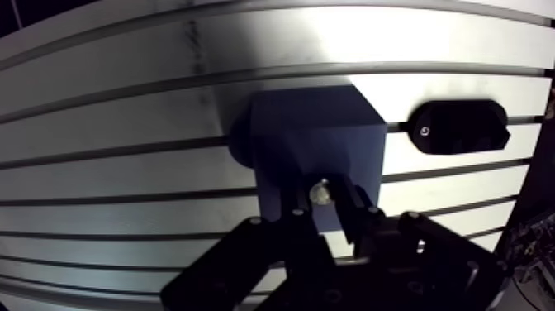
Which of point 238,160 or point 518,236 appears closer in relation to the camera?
point 238,160

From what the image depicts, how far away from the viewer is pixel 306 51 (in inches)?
8.22

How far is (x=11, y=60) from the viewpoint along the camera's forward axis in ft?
0.664

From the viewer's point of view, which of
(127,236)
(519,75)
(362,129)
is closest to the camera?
(362,129)

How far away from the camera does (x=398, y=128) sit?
0.805 ft

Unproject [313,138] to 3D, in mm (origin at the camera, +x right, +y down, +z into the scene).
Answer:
(25, -11, 168)

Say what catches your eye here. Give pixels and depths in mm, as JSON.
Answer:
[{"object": "black oblong holder", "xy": [458, 125], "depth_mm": 210}, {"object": "dark blue block", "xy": [305, 141], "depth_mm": 169}]

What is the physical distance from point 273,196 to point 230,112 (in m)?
0.079

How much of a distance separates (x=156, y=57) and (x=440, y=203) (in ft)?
0.945

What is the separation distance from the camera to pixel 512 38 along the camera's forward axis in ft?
0.639

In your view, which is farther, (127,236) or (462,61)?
(127,236)

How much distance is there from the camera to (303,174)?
0.583 ft

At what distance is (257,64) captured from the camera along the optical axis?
0.699ft

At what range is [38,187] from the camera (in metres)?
0.267

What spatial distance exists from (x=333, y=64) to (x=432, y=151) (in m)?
0.110

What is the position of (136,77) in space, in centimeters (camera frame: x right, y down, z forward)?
(-9.5, -6.0, 21.5)

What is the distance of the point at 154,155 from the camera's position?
0.820ft

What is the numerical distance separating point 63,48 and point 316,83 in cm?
19.9
